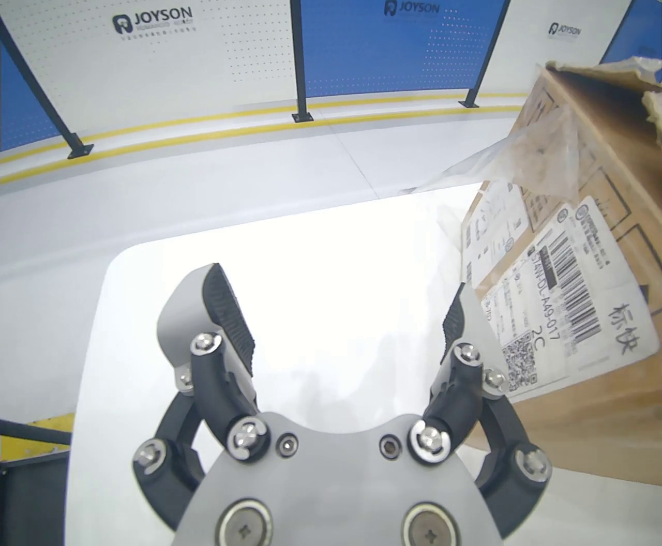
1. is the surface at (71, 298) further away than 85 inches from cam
No
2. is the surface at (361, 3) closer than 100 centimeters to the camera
No
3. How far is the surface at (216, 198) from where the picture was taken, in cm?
Estimated at 127.6 centimeters.
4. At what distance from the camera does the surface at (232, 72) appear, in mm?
Around 1497 millimeters.
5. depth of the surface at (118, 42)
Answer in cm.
118.8 centimeters or so.
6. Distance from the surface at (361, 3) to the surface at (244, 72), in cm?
Estimated: 82.7 centimeters.
